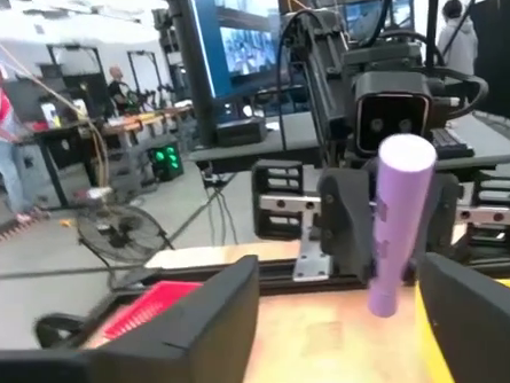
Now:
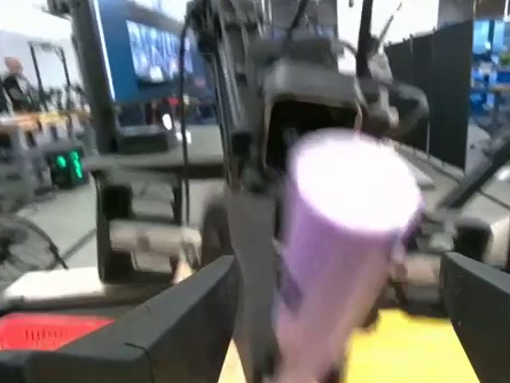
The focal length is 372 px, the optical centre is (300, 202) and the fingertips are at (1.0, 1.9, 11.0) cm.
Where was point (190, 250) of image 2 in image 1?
[311, 207]
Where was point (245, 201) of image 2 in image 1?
[348, 172]
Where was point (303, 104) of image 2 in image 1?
[385, 98]
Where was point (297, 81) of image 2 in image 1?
[379, 86]
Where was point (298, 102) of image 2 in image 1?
[381, 97]
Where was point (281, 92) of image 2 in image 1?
[368, 94]
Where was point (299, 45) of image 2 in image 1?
[382, 51]
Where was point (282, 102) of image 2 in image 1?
[369, 98]
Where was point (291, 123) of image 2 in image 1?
[377, 115]
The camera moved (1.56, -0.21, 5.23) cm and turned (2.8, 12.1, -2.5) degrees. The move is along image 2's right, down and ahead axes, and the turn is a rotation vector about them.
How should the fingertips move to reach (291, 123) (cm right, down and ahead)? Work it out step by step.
Same point in image 1: (377, 115)
Lens distortion: small
With the camera's turn undone = (377, 115) rotated by (-2.8, -12.1, 2.5) degrees = (300, 137)
Shift in y = 137 - 123 = 14 px
Pixels from centre = 137 - 202 = -65 px
Depth = (focal length * move down - pixels from centre * move ahead) / shift = (372 * (-0.21) - (-65) * 5.23) / 14 = (-78.12 - (-339.95)) / 14 = 261.83 / 14 = 18.7 cm
Right of the camera = (x - centre x) * depth / focal length = (291 - 300) * 18.7 / 372 = -0.5 cm
Down from the camera = (y - centre y) * depth / focal length = (123 - 202) * 18.7 / 372 = -4.0 cm
From the fingertips = (right, down, depth) - fingertips = (-0.5, -4.0, 18.7) - (1.0, 1.9, 11.0) = (-1.5, -5.9, 7.7) cm
Would the fingertips close on that exact spot? no
